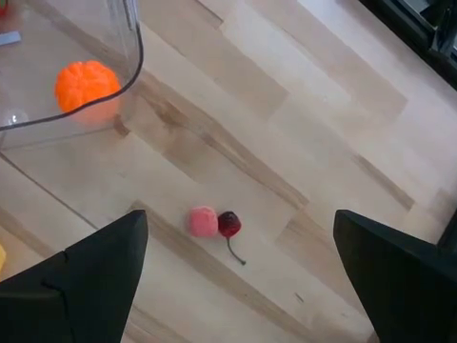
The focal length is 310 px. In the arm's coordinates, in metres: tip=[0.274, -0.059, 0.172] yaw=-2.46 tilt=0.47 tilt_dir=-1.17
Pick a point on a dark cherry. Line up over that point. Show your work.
Dark cherry: at (228, 226)
Where the gripper would land: (206, 210)
Error right in the picture ≈ 0.020 m
Error up in the picture ≈ -0.014 m
Picture right, in the arm's axes = (cos(yaw), sin(yaw)) = (cos(-2.46), sin(-2.46)) = (-0.777, -0.630)
Picture up, in the arm's axes = (-sin(yaw), cos(yaw)) = (0.630, -0.777)
Move = error right × picture right + error up × picture up = 0.020 × (-0.777, -0.630) + (-0.014) × (0.630, -0.777) = (-0.024, -0.002) m
New position = tip + move = (0.274, -0.059) + (-0.024, -0.002) = (0.250, -0.061) m
Length of the move = √((-0.024)² + (-0.002)²) = 0.024 m
Lined up before moving (within 0.02 m)? 0.024 ≥ 0.02, so no
